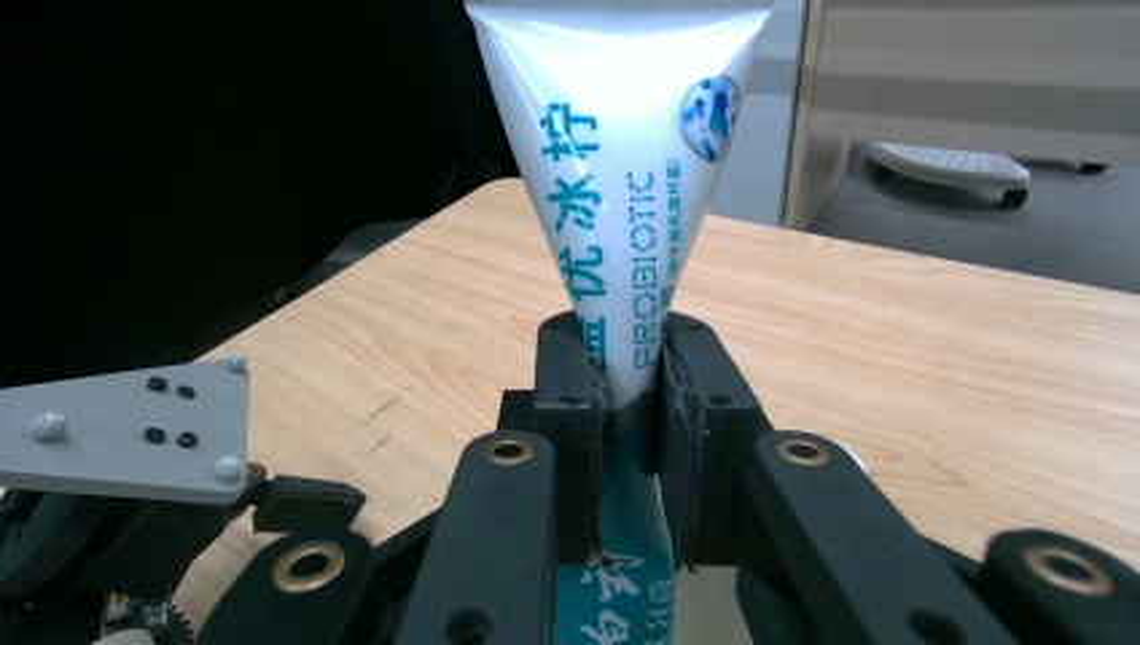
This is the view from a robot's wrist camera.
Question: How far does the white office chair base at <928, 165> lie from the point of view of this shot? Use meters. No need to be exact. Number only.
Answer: 1.61

